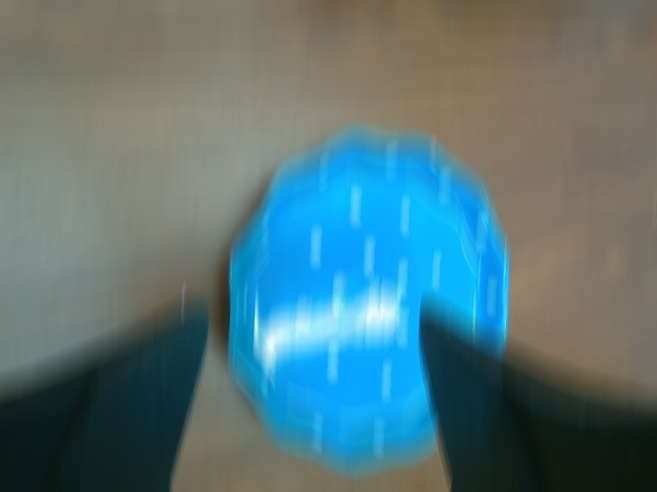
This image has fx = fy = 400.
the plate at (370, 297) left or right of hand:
right
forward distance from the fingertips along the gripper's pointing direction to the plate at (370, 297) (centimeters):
6.6
